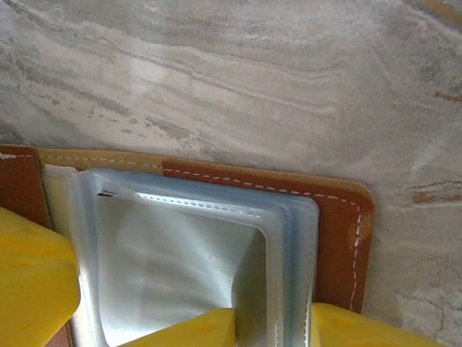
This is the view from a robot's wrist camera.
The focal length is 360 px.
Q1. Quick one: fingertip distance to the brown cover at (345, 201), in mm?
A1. Roughly 37 millimetres.

